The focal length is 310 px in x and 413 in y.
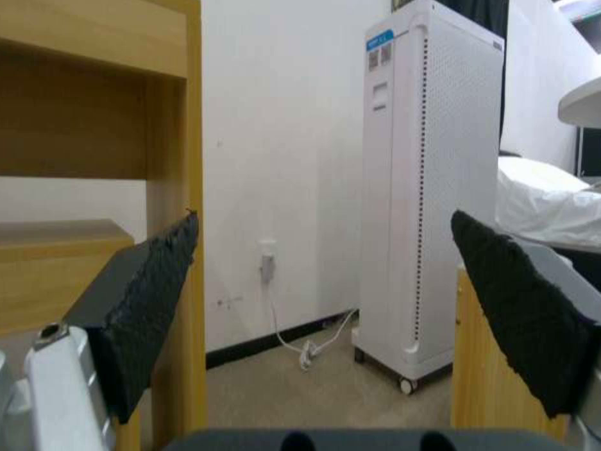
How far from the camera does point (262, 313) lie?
4.535ft

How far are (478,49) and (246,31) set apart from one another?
0.893 meters

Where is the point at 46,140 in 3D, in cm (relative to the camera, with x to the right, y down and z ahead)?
(-54.6, -13.7, 66.2)

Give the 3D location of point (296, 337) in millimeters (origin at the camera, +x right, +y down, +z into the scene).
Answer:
(-20, 404, 1490)

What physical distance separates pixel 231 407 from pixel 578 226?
176.1 centimetres

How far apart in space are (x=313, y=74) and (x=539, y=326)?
1.483 metres

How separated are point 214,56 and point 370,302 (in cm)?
94.0

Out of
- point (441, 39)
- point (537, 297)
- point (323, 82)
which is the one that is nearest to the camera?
point (537, 297)

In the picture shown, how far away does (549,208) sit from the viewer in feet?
5.393

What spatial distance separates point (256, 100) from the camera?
1.302 meters

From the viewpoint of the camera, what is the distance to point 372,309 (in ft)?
4.015

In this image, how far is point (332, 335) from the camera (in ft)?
5.004

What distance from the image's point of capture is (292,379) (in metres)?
1.170

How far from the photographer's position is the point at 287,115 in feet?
4.567

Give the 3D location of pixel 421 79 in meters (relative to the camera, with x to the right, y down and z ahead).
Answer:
(0.397, -0.360, 1.012)

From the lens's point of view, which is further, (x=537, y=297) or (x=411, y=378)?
(x=411, y=378)

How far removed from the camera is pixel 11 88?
59.6 centimetres

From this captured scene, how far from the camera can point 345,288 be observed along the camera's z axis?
1673 mm

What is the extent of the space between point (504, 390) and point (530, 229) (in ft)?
4.202

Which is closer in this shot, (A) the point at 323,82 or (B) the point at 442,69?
(B) the point at 442,69

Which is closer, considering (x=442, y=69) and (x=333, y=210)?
(x=442, y=69)

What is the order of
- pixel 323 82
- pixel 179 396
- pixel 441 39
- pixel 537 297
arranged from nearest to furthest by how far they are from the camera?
pixel 537 297, pixel 179 396, pixel 441 39, pixel 323 82

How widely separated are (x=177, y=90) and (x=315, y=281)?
1.130 meters
